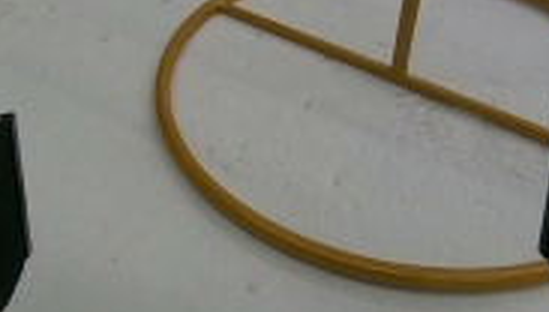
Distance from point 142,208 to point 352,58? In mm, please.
about 91 millimeters
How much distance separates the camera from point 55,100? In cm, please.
about 20.6 centimeters
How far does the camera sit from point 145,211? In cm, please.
about 17.4 centimeters
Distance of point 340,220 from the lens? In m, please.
about 0.175 meters
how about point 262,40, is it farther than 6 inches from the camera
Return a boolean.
true
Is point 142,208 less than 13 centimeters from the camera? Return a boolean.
false
